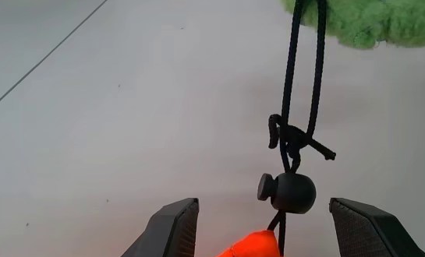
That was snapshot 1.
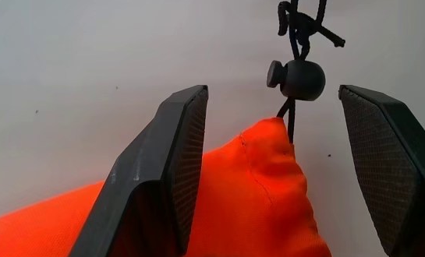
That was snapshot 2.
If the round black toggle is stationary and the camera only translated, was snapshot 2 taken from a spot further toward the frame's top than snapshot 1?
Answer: no
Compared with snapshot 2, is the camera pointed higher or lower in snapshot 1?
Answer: higher
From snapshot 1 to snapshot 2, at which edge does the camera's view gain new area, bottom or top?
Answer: bottom
